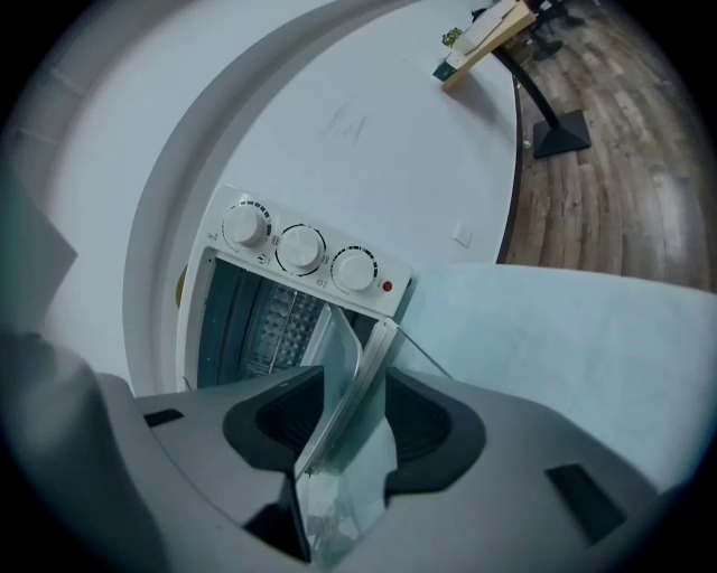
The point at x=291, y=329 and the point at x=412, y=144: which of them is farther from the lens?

In terms of distance to the camera, between the point at x=291, y=329 and the point at x=412, y=144 the larger belongs to the point at x=412, y=144.

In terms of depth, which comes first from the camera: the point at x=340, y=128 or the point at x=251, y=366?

Checking the point at x=340, y=128 against the point at x=251, y=366, the one with less depth is the point at x=251, y=366.

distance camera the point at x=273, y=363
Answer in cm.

The point at x=273, y=363 lies at roughly 40.5 cm from the camera.

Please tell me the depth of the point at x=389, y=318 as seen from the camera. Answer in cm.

The depth of the point at x=389, y=318 is 20.2 cm.

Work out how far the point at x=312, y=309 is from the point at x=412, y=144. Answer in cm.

As the crow flies, the point at x=312, y=309 to the point at x=412, y=144 is 70.0 cm.

